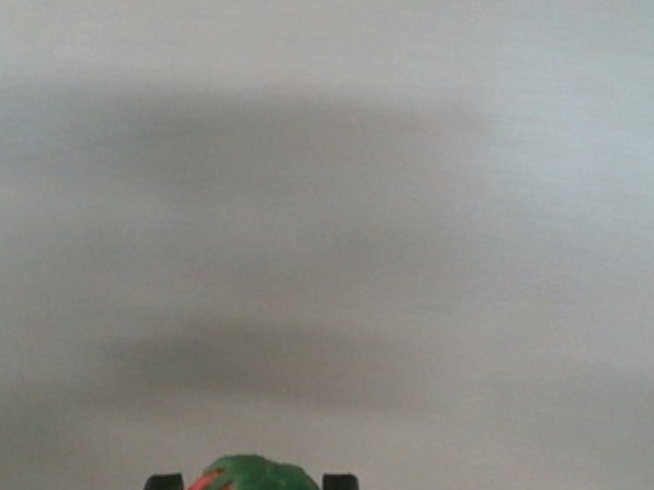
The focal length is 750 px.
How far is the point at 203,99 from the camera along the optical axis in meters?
0.268

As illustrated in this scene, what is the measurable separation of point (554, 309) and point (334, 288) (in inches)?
3.04

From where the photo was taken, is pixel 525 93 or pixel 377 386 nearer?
pixel 525 93

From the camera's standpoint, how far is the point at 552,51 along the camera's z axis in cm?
25.1

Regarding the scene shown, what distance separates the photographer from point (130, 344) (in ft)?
0.936

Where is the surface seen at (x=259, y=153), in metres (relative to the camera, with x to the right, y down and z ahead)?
(-0.024, -0.033, 0.268)

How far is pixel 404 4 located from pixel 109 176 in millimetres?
124

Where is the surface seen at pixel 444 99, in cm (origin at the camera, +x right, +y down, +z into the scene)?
(4.0, -5.0, 25.8)

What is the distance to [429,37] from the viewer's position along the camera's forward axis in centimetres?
25.5

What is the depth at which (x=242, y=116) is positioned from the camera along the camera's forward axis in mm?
267

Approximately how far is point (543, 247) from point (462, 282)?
30 millimetres

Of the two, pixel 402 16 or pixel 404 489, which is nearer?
pixel 402 16

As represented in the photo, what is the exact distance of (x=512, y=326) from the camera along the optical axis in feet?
0.871

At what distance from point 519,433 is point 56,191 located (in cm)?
19.3

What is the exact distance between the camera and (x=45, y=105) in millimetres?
276

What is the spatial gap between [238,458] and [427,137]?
0.148 m

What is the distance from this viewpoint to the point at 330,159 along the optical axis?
26.5 cm

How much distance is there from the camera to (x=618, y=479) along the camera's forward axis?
26.8 centimetres

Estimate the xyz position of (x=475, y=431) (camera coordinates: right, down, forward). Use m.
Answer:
(0.054, 0.067, 0.272)

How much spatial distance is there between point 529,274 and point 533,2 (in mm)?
92
